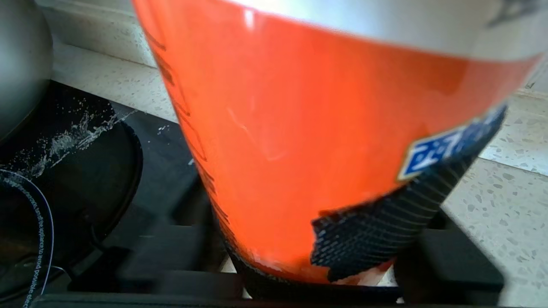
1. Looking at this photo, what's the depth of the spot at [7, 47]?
17.6 cm.
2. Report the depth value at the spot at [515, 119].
16.4 cm.
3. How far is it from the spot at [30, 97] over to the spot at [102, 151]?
7.0 cm.
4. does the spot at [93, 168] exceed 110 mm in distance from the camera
Yes.
